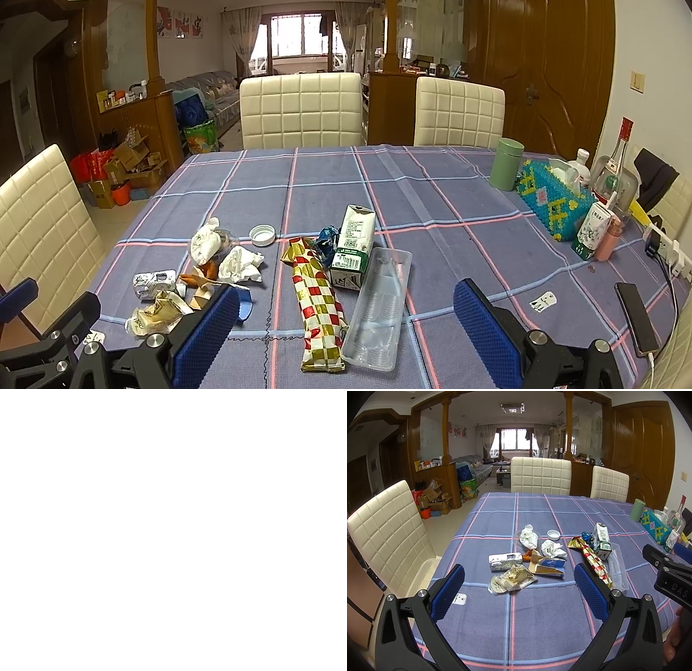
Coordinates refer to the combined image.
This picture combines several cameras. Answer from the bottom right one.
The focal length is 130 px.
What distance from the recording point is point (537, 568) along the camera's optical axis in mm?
277

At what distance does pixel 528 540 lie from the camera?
0.337 m

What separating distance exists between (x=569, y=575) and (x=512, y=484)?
2.207 feet

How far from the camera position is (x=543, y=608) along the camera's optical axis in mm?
215

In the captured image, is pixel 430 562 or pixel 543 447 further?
pixel 543 447

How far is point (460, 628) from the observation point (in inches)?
6.67

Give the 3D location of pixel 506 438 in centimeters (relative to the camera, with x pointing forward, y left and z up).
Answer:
(490.9, 57.9, 405.8)

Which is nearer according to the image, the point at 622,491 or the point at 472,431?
the point at 622,491

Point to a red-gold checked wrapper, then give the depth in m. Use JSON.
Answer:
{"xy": [595, 563], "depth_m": 0.260}

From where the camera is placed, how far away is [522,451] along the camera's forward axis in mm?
5240

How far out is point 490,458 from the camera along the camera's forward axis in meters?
5.243

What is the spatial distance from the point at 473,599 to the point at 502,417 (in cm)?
574.2

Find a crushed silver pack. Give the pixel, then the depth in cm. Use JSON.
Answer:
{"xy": [504, 561], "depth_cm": 28.0}

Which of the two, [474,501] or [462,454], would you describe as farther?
[462,454]

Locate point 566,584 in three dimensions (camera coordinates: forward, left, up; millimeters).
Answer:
(257, -103, -119)

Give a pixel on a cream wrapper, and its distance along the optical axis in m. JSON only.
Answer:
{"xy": [512, 579], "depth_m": 0.241}

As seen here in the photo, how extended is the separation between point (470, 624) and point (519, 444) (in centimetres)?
631.4

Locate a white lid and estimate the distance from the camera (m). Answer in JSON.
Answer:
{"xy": [553, 534], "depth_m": 0.399}

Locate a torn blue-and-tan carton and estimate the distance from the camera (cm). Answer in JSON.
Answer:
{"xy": [549, 565], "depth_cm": 28.2}

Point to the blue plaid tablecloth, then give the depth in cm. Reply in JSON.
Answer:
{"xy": [541, 617], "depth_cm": 19.8}

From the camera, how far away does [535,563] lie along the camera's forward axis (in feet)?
0.999

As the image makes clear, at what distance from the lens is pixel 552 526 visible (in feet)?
1.459

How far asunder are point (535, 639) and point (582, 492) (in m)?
2.260
